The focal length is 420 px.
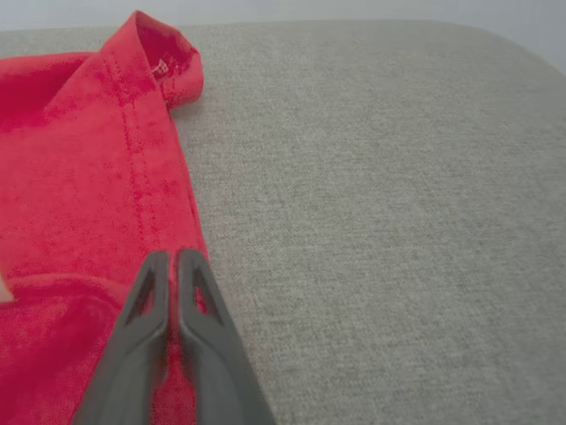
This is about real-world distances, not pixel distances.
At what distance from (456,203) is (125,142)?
12.4 centimetres

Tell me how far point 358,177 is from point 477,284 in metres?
0.053

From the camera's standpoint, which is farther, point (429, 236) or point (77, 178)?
point (429, 236)

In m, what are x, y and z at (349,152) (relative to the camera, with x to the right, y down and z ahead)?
(0.025, -0.024, 0.177)

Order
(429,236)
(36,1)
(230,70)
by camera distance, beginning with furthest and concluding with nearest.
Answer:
(36,1) → (230,70) → (429,236)

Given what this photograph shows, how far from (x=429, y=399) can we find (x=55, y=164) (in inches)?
5.04

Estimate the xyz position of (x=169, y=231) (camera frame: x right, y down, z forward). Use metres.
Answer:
(-0.032, 0.006, 0.114)

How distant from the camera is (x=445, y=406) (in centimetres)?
11.3

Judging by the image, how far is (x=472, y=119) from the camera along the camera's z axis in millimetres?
226

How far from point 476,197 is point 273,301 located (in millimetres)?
101

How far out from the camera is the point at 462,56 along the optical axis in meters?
0.290

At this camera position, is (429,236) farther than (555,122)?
No

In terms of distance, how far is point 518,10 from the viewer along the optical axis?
52.0cm

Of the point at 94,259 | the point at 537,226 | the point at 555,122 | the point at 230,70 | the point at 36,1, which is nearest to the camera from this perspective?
the point at 94,259

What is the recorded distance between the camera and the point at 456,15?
1.647 ft

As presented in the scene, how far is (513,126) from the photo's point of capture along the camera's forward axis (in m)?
0.232

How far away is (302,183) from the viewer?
0.512 feet

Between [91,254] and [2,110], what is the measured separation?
7.9 cm

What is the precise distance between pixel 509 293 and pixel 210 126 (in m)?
0.117

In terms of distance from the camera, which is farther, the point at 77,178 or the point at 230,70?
the point at 230,70

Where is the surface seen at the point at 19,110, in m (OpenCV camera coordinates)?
(-0.099, -0.039, 0.140)

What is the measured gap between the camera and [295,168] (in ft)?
0.529

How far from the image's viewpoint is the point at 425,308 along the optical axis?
133mm
